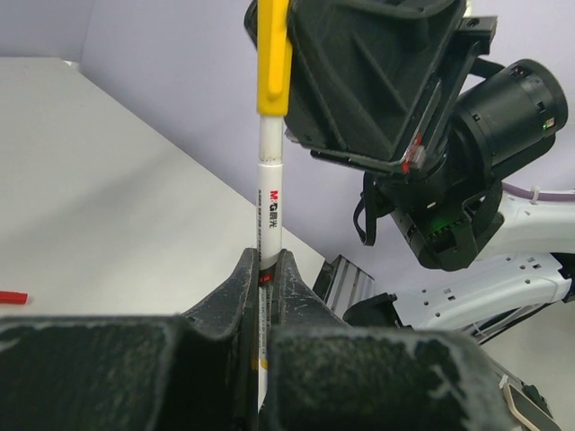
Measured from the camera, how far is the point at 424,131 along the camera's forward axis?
0.167 metres

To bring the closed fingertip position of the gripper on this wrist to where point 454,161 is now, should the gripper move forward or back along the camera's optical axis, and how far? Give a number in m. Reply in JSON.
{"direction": "forward", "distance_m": 0.098}

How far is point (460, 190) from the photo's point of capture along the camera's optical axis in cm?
26.0

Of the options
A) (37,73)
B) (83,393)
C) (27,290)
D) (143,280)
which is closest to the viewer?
(83,393)

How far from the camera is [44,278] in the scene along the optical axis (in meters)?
0.388

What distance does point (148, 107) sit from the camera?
0.751 metres

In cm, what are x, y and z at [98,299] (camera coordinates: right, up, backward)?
(-21.8, -9.5, -40.5)

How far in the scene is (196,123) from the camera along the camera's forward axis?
0.731 m

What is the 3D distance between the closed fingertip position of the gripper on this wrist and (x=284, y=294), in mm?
47

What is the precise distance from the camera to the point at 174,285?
1.562 feet

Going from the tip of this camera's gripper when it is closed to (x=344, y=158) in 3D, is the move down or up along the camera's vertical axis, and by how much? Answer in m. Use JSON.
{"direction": "up", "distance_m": 0.048}

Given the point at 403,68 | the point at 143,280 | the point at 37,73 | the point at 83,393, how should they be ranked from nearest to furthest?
the point at 83,393 < the point at 403,68 < the point at 143,280 < the point at 37,73

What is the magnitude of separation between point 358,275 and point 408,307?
1.030 feet

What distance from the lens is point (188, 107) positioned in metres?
0.722

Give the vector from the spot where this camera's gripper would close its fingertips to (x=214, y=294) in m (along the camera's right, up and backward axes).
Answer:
(-0.022, -0.003, 0.048)

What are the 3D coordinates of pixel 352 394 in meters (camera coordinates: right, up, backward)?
(0.006, -0.015, -0.031)

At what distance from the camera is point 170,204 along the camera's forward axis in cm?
59.3

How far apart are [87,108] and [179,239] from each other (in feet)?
1.121

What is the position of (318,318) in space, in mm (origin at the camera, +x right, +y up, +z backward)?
(8, -24, -86)

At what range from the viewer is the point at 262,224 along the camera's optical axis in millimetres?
133

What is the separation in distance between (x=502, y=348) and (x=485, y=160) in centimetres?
73.6

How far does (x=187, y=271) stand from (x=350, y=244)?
0.360m

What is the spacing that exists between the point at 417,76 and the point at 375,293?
62.4 cm

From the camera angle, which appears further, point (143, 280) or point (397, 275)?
point (397, 275)

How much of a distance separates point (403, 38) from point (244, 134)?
0.579m

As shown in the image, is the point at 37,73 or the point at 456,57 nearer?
the point at 456,57
